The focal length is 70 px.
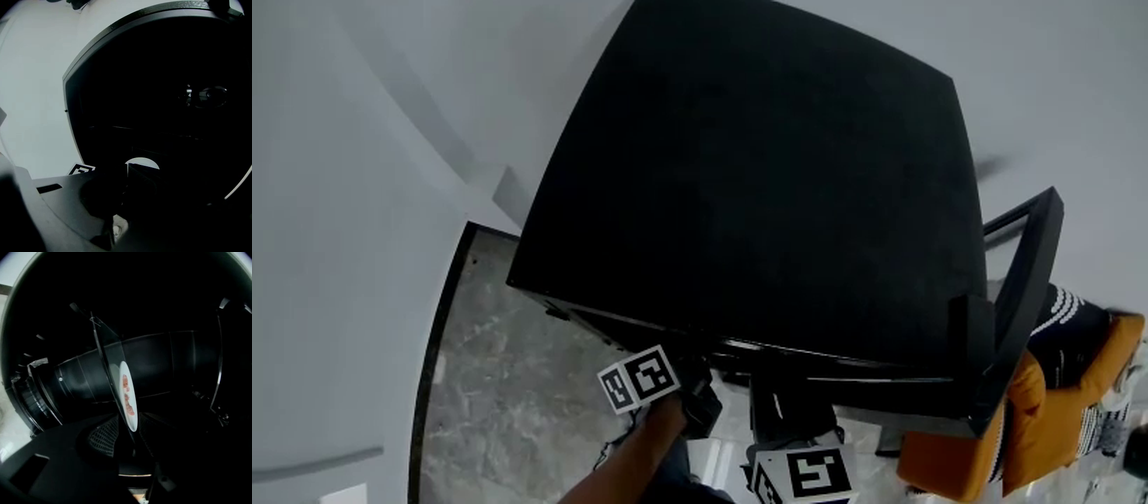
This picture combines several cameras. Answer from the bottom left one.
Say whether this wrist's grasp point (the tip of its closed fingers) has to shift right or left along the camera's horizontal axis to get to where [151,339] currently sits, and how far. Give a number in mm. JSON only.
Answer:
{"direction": "right", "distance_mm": 91}

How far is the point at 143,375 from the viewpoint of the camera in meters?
0.33

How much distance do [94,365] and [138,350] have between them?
8.46 inches

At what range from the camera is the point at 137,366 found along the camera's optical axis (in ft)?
1.05

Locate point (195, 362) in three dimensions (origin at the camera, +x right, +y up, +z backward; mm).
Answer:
(335, 73, -276)

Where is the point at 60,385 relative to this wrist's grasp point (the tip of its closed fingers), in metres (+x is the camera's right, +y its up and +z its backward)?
(-0.444, -0.001, -0.294)

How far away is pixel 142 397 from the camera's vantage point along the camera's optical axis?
0.37 metres

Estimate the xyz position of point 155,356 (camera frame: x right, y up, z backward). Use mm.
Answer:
(124, 94, -295)

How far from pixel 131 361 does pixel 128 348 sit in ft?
0.19

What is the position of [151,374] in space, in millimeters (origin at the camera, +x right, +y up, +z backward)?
(115, 17, -325)

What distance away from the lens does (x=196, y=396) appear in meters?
0.22

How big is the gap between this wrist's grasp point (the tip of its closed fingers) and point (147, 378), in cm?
24.6

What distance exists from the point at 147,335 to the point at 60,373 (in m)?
0.53

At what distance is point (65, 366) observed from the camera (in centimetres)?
36.1

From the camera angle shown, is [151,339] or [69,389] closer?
[151,339]

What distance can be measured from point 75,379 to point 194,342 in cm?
63.3

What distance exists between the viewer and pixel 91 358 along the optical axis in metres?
0.33

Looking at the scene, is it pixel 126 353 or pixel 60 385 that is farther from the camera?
pixel 60 385

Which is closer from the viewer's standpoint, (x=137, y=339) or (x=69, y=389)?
(x=137, y=339)

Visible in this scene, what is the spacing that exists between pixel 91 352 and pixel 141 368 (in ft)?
0.78

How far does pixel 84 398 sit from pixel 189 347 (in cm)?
62.4

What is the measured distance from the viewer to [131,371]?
13.07 inches

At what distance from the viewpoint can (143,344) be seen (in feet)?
0.93

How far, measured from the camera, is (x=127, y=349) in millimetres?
298
